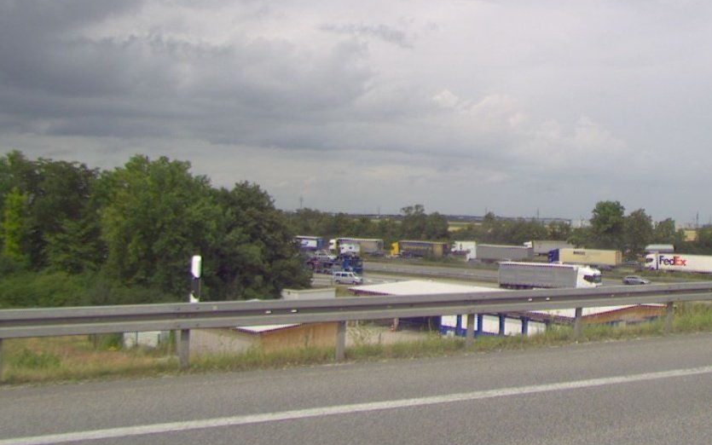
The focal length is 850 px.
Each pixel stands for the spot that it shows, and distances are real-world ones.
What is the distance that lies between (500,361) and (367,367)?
1647mm

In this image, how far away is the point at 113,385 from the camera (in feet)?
30.2

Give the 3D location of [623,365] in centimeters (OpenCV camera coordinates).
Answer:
(313, 160, 948)

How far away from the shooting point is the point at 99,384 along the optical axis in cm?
929

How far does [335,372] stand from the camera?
955cm

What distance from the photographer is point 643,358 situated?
33.0 feet

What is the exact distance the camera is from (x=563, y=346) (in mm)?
11353

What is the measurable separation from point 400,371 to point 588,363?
2264mm

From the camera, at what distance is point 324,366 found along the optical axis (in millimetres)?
10121

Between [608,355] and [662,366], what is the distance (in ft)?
3.23

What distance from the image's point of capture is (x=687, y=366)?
9.31 m

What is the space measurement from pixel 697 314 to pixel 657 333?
2472mm

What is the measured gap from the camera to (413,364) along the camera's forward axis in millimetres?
10043

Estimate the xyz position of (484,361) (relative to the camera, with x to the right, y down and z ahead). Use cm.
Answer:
(161, 164, 1025)

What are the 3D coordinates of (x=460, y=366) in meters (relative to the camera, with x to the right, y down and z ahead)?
(1.24, 1.62, 9.79)

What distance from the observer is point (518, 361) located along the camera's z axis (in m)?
10.2

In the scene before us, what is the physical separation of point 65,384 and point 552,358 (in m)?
5.46
